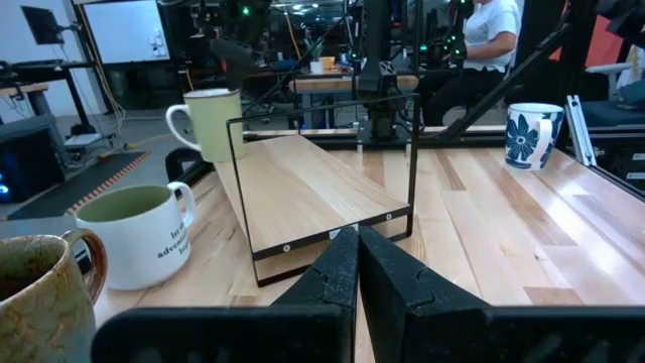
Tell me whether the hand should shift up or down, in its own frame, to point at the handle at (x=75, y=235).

down

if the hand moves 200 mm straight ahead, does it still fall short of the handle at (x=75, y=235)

nope

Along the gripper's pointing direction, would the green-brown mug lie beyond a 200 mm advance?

nope

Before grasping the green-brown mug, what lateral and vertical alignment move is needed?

186 mm left, 82 mm down

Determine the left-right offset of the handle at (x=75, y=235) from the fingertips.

219 mm left

